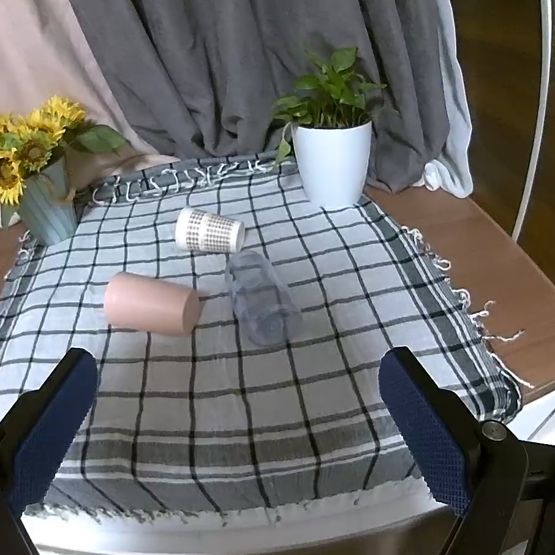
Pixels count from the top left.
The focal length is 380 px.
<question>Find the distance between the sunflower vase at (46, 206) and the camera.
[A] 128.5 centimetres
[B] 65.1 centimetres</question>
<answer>B</answer>
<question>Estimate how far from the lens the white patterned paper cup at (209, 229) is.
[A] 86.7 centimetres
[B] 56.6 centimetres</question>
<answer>B</answer>
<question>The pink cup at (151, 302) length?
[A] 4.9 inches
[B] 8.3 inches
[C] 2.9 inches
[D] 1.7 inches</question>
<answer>A</answer>
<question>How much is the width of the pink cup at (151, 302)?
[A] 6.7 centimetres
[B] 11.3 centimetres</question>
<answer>A</answer>
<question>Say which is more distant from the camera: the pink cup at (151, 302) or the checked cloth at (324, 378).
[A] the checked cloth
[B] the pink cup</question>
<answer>B</answer>
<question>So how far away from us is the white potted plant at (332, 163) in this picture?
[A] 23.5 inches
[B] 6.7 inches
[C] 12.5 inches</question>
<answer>A</answer>
